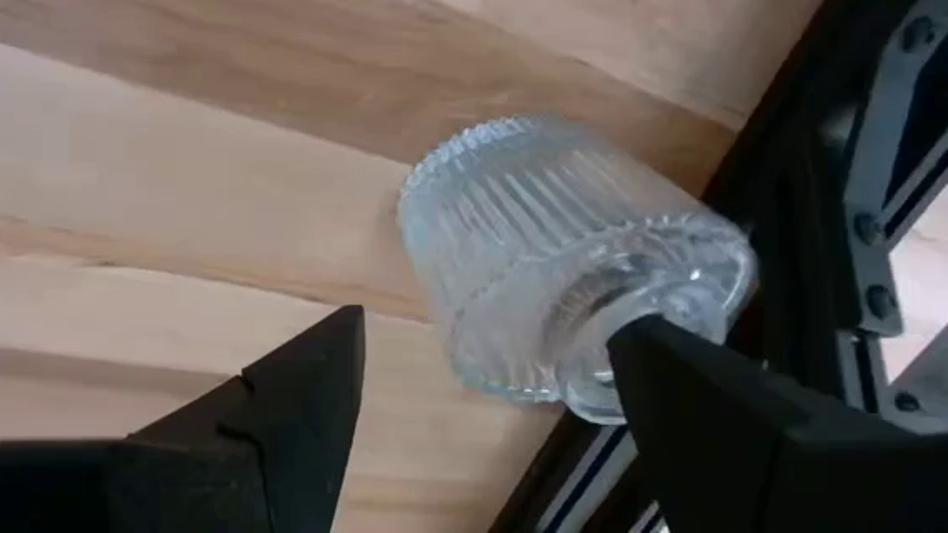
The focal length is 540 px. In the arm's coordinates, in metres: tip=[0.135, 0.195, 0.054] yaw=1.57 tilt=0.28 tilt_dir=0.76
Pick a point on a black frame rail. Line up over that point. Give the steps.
Black frame rail: at (878, 150)
Going straight down, the gripper lands at: (480, 298)
Error right in the image ≈ 0.127 m
Error up in the image ≈ 0.012 m
Image right, in the arm's axes = (cos(yaw), sin(yaw)) = (cos(1.57), sin(1.57)) = (0.001, 1.000)
Image up, in the arm's axes = (-sin(yaw), cos(yaw)) = (-1.000, 0.001)
Move = error right × image right + error up × image up = 0.127 × (0.001, 1.000) + 0.012 × (-1.000, 0.001) = (-0.012, 0.127) m
Target = tip + move = (0.135, 0.195) + (-0.012, 0.127) = (0.123, 0.322) m
Distance to move = √((-0.012)² + 0.127²) = 0.128 m
Lined up to begin with (within 0.02 m)? 0.128 ≥ 0.02, so no
